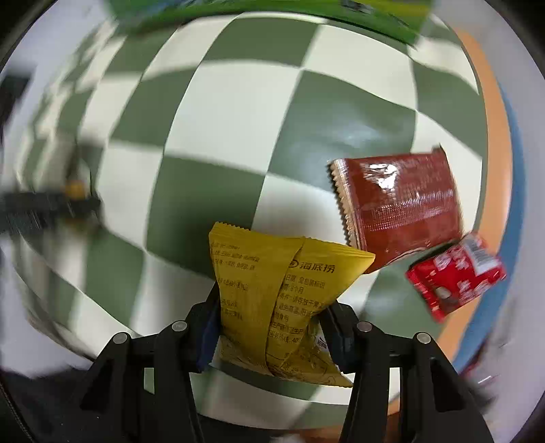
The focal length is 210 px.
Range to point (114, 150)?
about 14.2 cm
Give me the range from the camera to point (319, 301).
about 8.0 cm
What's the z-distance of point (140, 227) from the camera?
about 14.0 cm
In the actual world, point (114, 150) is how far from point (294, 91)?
about 16.1 cm
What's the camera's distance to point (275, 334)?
about 8.3 cm
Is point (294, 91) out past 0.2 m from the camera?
no
